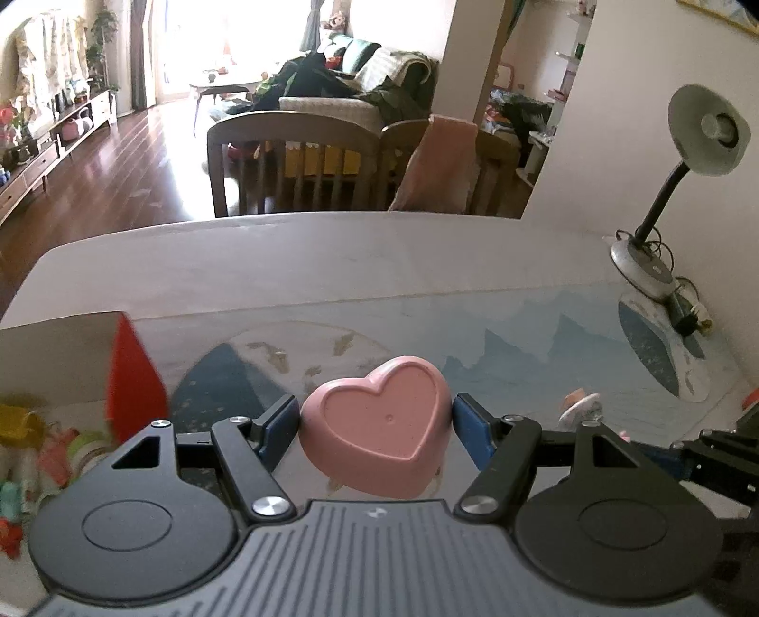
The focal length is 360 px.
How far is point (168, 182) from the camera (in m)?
1.911
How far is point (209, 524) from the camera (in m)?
0.053
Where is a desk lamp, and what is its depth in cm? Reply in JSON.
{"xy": [662, 199], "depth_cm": 48.1}
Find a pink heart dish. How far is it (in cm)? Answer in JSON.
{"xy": [377, 437], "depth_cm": 12.8}
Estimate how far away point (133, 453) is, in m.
0.075
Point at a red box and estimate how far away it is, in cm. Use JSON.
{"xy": [128, 380], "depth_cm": 18.5}
